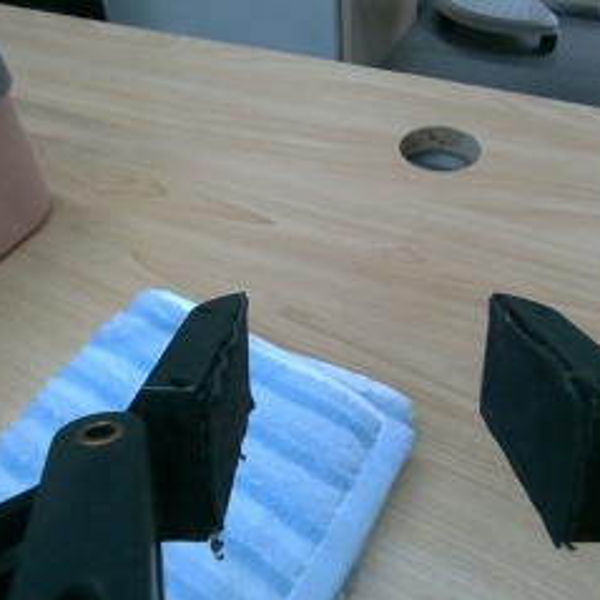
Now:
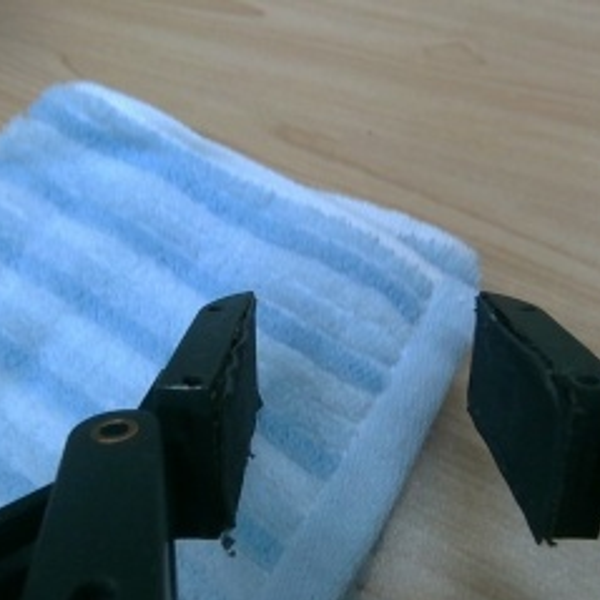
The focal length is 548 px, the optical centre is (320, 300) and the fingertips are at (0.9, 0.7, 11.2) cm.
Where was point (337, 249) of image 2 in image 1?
[323, 402]
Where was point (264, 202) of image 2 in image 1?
[279, 370]
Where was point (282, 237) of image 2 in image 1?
[289, 393]
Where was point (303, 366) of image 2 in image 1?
[303, 475]
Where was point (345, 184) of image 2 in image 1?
[328, 350]
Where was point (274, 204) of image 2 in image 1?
[285, 372]
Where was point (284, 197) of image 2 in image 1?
[291, 367]
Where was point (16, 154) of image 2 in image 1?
[118, 335]
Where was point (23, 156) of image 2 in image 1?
[125, 338]
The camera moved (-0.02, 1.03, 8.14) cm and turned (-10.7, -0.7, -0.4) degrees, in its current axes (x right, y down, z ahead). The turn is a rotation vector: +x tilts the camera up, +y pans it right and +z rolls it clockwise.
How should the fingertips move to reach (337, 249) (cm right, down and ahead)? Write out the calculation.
In image 1: (323, 402)
Lens distortion: small
With the camera's turn undone = (323, 402) rotated by (10.7, 0.7, 0.4) degrees = (329, 299)
Disparity in y = 299 - 249 = 50 px
Pixels from centre = 299 - 300 = -1 px
Depth = (focal length · move down - pixels from centre · move ahead) / disparity = (548 · 1.03 - (-1) · 8.14) / 50 = (564.44 - (-8.14)) / 50 = 572.58 / 50 = 11.5 cm
Right of the camera = (x - centre x) · depth / focal length = (337 - 320) · 11.5 / 548 = 0.4 cm
Down from the camera = (y - centre y) · depth / focal length = (249 - 300) · 11.5 / 548 = -1.1 cm
Offset = (right, down, depth) - fingertips = (0.4, -1.1, 11.5) - (0.9, 0.7, 11.2) = (-0.5, -1.8, 0.3) cm
Between the fingers? maybe
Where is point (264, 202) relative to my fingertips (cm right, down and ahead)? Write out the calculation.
In image 1: (279, 370)
Lens distortion: small
With the camera's turn undone = (279, 370) rotated by (10.7, 0.7, 0.4) degrees = (286, 267)
Disparity in y = 267 - 202 = 65 px
Pixels from centre = 267 - 300 = -33 px
Depth = (focal length · move down - pixels from centre · move ahead) / disparity = (548 · 1.03 - (-33) · 8.14) / 65 = (564.44 - (-268.62)) / 65 = 833.06 / 65 = 12.8 cm
Right of the camera = (x - centre x) · depth / focal length = (264 - 320) · 12.8 / 548 = -1.3 cm
Down from the camera = (y - centre y) · depth / focal length = (202 - 300) · 12.8 / 548 = -2.3 cm
Offset = (right, down, depth) - fingertips = (-1.3, -2.3, 12.8) - (0.9, 0.7, 11.2) = (-2.2, -3.0, 1.6) cm
Between the fingers? no
